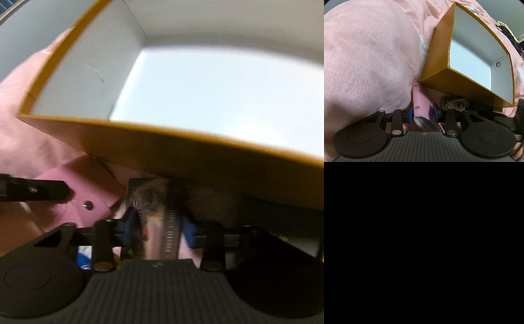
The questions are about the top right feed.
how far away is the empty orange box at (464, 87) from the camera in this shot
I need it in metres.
roughly 0.158 m
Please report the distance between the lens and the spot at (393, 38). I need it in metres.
roughly 0.101 m
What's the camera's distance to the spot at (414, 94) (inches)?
roughly 6.1 in
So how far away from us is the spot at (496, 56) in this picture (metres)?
roughly 0.302 m
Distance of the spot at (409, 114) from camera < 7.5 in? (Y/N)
Y
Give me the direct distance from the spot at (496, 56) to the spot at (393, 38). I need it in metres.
roughly 0.407 m
